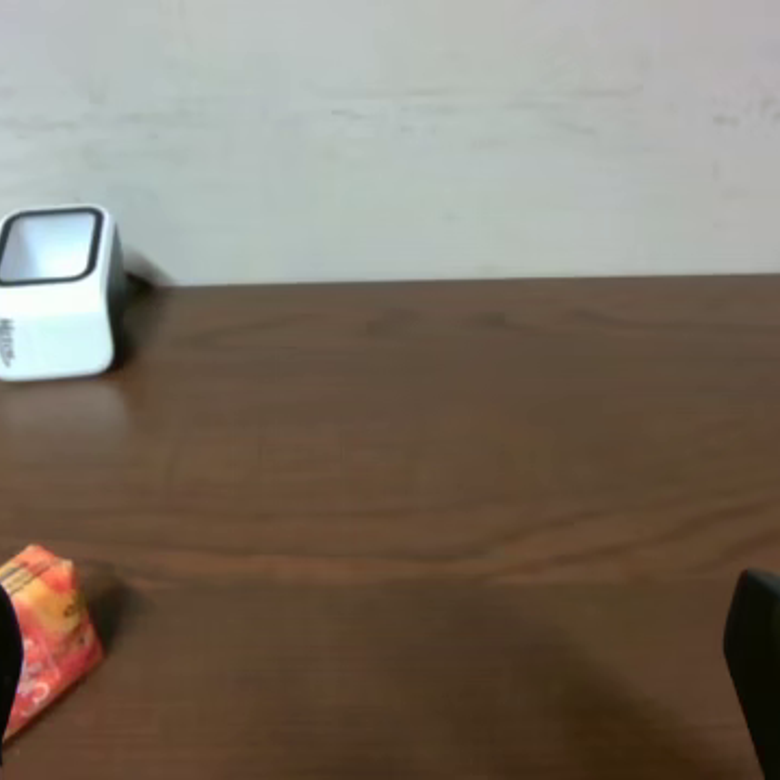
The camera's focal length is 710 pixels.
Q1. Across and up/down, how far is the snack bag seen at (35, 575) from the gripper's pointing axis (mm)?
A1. 119 mm left / 98 mm down.

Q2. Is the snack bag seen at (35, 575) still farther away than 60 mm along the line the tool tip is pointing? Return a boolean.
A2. True

